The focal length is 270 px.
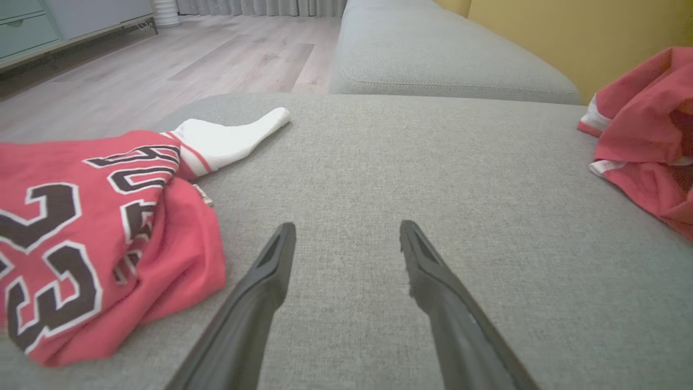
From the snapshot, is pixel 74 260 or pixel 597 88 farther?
pixel 597 88

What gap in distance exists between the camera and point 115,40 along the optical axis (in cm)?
212.5

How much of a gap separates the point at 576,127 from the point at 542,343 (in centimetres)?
28.1

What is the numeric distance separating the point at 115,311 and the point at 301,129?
0.730 ft

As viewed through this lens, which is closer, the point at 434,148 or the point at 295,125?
the point at 434,148

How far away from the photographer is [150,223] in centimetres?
14.8

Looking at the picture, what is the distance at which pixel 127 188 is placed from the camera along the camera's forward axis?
0.15m

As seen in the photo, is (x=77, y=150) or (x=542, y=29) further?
(x=542, y=29)

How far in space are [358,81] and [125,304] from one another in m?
0.54

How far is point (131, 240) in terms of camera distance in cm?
13.4

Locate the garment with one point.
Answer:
(645,136)

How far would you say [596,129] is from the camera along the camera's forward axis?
0.892 ft

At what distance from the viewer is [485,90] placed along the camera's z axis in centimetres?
53.4

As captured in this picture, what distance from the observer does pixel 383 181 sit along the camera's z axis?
0.721ft

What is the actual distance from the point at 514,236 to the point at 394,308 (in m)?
0.10

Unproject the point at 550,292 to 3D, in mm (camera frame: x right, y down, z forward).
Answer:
(121, 51, 153)

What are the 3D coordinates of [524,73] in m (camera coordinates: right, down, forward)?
(0.382, -0.286, 0.552)

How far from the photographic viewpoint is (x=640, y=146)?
20.5 centimetres
